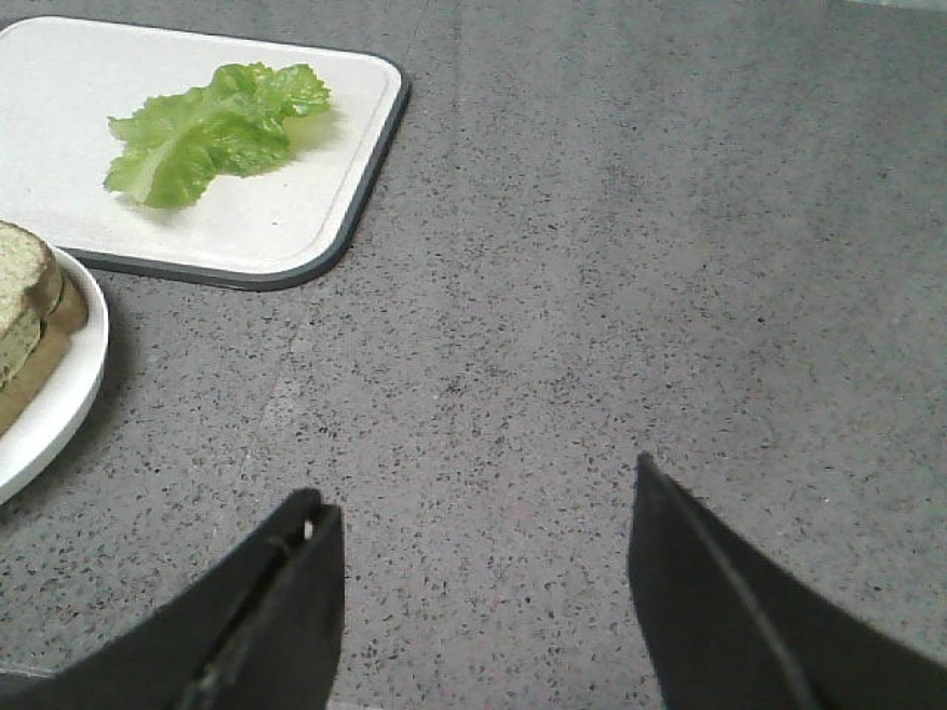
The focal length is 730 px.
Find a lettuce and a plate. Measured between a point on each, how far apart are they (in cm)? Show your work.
Lettuce: pixel (199, 133), depth ~ 43.7 cm
Plate: pixel (54, 414), depth ~ 32.1 cm
Difference in the image plane ~ 15.6 cm
Depth difference = 43.7 - 32.1 = 11.6 cm
Straight-line distance = sqrt(difference in the image plane**2 + depth difference**2) = sqrt(15.6**2 + 11.6**2) = 19.4 cm
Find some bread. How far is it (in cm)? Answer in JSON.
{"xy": [40, 303], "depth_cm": 32.3}
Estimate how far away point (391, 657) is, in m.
0.266
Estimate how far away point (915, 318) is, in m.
0.390
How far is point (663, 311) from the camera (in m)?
0.385
